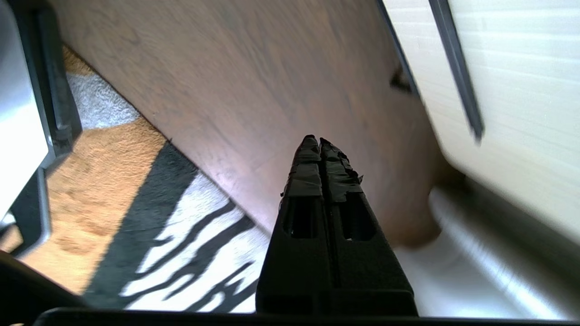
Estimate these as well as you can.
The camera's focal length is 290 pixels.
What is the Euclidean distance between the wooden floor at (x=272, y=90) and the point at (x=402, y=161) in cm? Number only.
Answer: 38.7
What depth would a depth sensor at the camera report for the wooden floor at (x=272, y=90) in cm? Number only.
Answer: 58.6
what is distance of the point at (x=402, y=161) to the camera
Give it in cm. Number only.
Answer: 74.5
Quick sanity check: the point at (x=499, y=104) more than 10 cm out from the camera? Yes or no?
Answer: yes
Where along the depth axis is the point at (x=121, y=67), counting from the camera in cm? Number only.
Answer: 50.3
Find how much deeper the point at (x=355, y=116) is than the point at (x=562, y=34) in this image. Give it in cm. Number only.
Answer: 43.3
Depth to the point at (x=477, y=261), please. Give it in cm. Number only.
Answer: 71.2
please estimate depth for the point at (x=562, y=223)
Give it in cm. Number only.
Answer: 38.0
